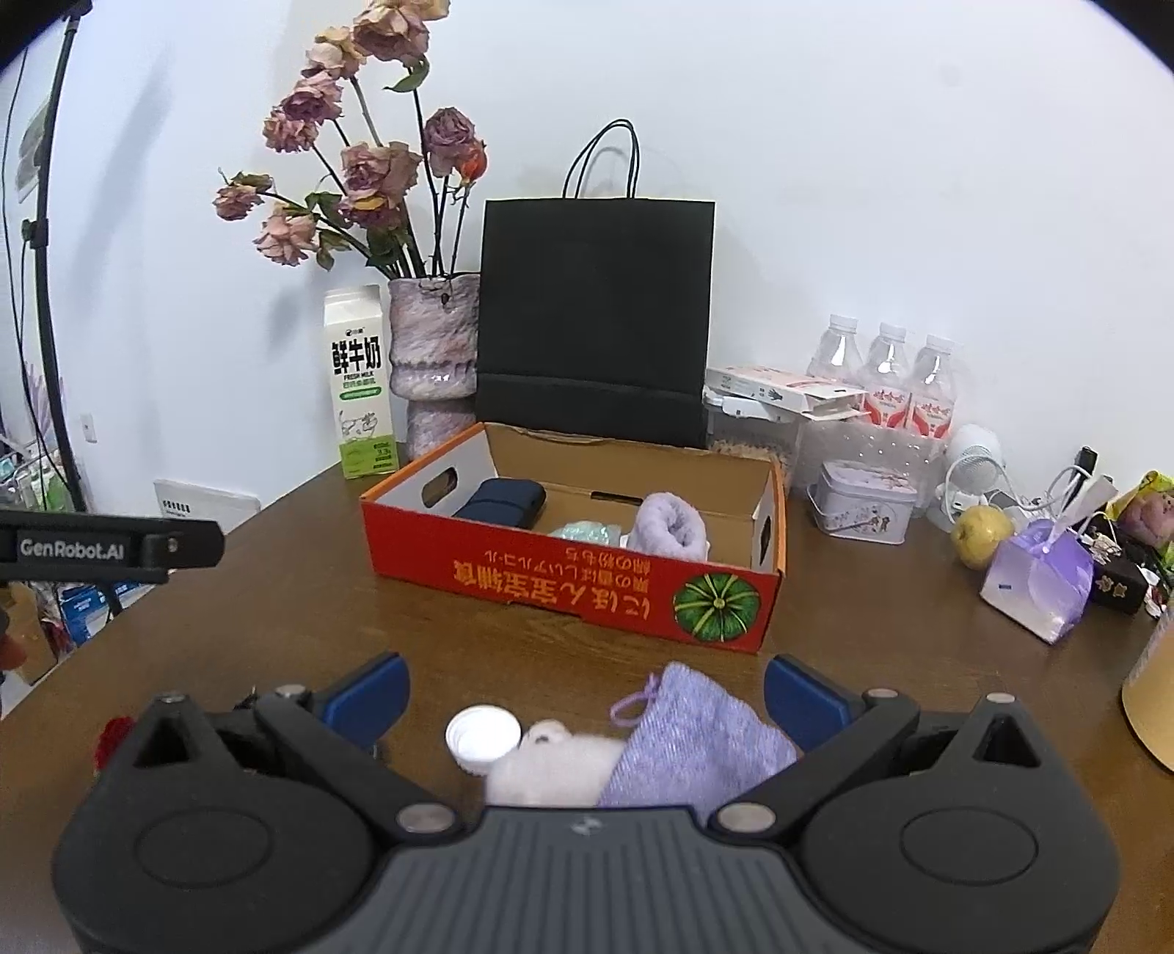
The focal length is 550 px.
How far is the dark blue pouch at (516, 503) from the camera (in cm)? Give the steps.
Real size ≈ 7.0 cm
Opposite edges: (471, 495), (542, 508)
Size in pixels = sqrt((542 - 471)^2 + (508 - 495)^2) = 72 px
Depth = focal length * real size / size in pixels = 550 * 7.0 / 72 = 53.5 cm
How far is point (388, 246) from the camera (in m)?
0.539
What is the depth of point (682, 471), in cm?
55.5
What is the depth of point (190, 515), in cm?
101.0
